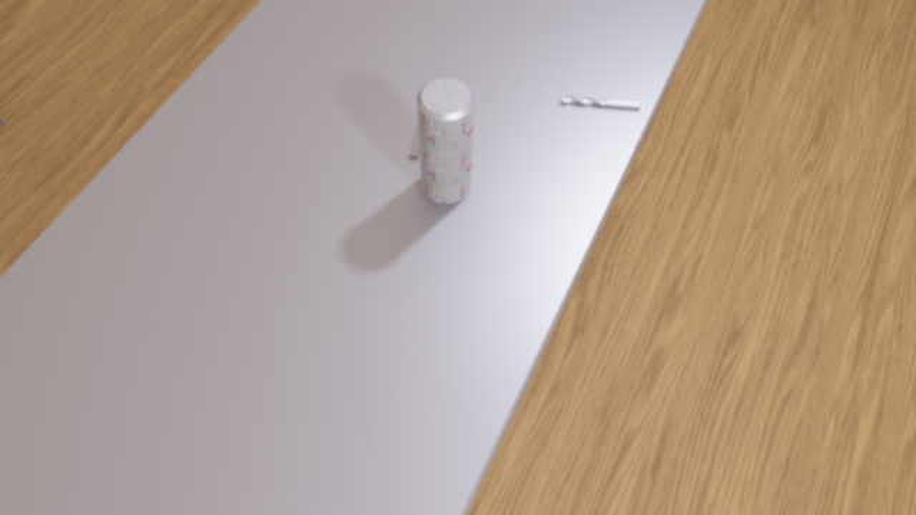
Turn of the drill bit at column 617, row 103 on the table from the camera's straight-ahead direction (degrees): 85 deg
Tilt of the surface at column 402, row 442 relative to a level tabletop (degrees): 0 deg
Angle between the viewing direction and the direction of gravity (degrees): 32 deg
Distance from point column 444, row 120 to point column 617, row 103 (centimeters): 27 centimeters
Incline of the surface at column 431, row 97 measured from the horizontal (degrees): 0 deg
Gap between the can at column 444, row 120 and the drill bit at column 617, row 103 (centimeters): 15 centimeters
